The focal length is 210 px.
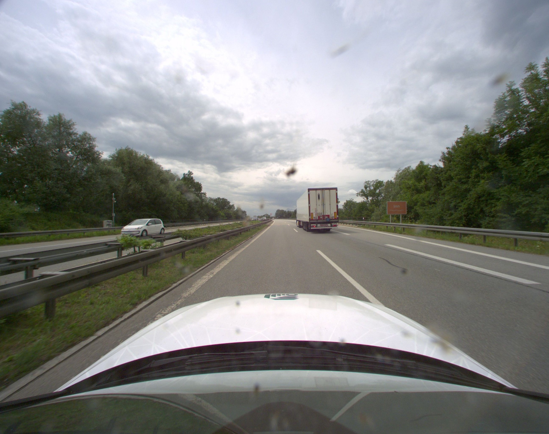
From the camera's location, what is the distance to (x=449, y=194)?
15.3 m

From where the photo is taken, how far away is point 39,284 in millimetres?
2534

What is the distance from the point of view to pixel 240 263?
7169 mm

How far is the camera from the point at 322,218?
1706 cm

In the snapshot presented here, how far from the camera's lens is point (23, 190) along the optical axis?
70.2 ft

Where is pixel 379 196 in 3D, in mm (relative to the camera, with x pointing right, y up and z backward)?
(34425, 6578, -69979)

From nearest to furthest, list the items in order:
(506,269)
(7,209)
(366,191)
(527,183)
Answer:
(506,269), (527,183), (7,209), (366,191)

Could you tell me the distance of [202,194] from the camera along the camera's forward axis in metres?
78.9

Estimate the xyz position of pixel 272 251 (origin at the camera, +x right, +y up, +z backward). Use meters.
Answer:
(-0.27, -1.66, -9.65)

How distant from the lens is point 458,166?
15169 millimetres

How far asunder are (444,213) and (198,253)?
18524mm

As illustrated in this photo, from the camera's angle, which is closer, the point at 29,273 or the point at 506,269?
the point at 29,273

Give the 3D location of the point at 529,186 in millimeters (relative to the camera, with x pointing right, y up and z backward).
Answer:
(14316, 1657, -11707)

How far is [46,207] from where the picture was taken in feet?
74.3

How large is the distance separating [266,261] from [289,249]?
2760mm

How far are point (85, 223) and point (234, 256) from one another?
27.4 m

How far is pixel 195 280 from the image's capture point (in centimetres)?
530

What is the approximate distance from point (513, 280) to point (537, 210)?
10.0 metres

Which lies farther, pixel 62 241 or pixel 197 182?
pixel 197 182

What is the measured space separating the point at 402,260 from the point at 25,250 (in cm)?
1706

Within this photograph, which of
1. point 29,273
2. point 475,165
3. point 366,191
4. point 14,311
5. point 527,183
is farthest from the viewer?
point 366,191

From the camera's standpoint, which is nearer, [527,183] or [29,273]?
[29,273]

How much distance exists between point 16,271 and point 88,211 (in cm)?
3050
